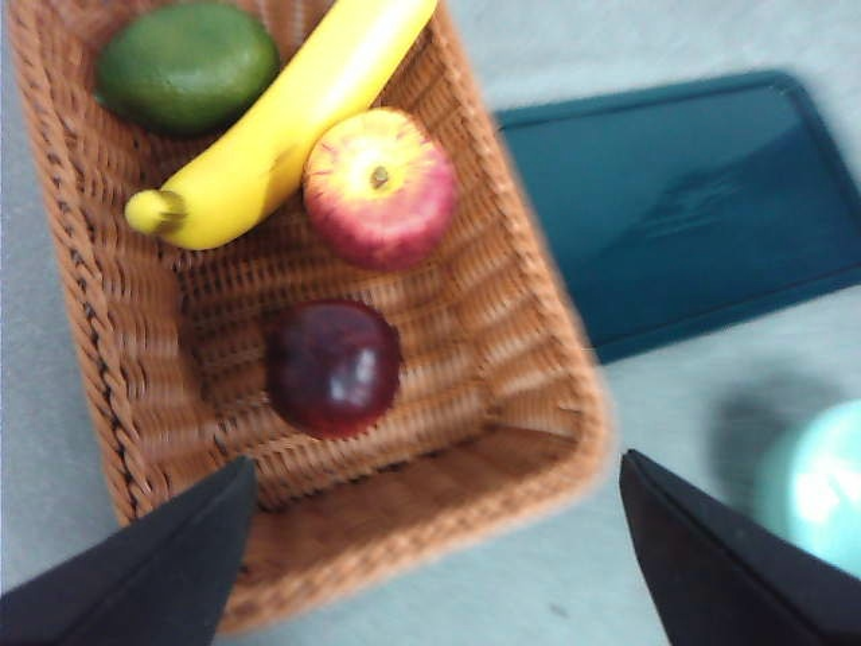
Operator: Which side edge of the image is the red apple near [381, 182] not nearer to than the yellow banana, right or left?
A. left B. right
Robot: A.
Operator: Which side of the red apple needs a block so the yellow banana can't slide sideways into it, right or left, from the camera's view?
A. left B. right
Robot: A.
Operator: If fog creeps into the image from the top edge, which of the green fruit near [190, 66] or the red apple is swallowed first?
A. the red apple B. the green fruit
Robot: B.
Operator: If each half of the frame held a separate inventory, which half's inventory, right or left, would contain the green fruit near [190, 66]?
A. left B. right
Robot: A.
